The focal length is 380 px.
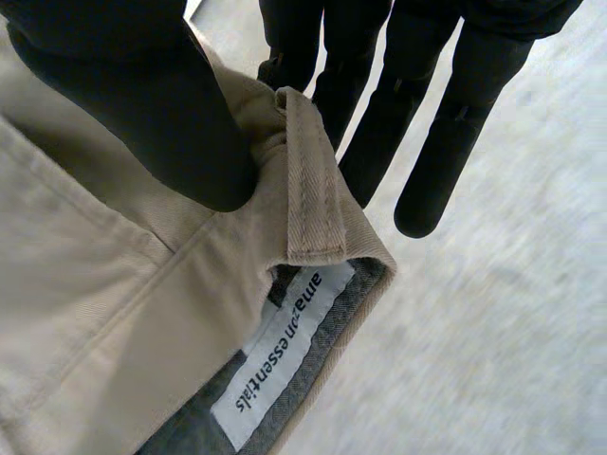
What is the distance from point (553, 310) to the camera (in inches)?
20.64

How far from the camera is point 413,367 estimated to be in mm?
573

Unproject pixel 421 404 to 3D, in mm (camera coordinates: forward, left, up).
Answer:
(557, -182, -270)

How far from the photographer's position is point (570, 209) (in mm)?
542

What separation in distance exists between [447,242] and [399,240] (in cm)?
7.6

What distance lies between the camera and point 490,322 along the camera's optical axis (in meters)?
0.550

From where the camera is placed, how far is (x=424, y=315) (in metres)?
0.585

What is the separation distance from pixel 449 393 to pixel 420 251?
0.712 ft

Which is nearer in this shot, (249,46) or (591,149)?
(591,149)

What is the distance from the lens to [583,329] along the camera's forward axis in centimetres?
50.6

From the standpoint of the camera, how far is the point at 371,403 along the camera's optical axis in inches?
22.87

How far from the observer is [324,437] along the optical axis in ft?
1.951

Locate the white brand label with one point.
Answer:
[280, 355]

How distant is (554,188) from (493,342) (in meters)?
0.248

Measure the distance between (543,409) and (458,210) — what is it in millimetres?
302

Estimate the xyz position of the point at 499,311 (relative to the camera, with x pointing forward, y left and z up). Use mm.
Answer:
(549, -295, -129)

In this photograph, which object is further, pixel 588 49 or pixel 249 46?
pixel 249 46
